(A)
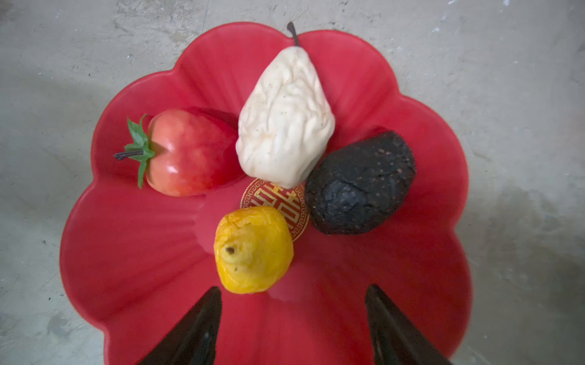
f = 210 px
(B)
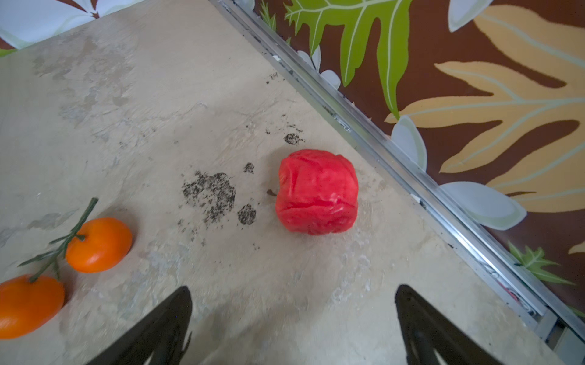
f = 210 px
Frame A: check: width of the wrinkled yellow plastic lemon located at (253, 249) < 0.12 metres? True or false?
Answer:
true
